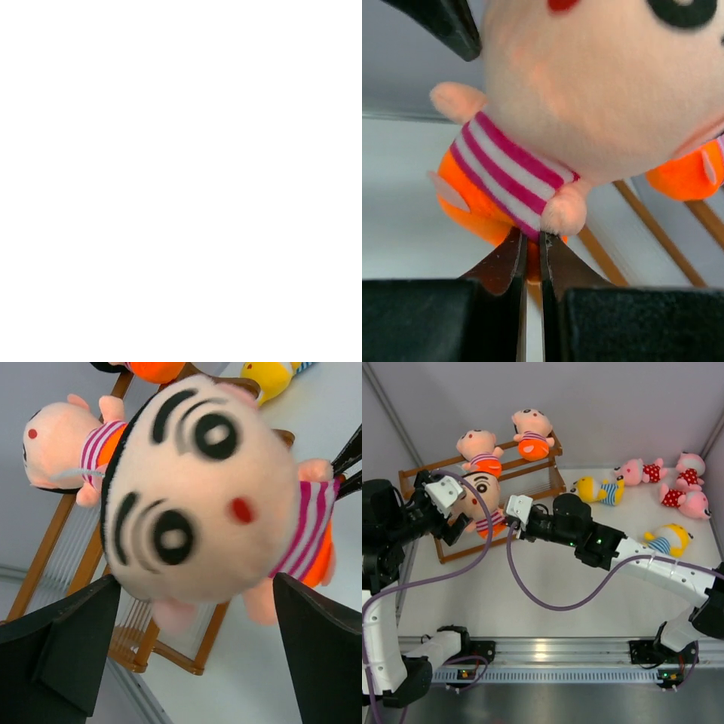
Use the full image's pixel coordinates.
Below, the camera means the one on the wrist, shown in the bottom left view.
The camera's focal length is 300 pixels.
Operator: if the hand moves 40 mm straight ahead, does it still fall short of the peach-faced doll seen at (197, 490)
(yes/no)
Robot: No.
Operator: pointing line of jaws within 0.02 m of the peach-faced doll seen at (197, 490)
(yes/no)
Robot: No.
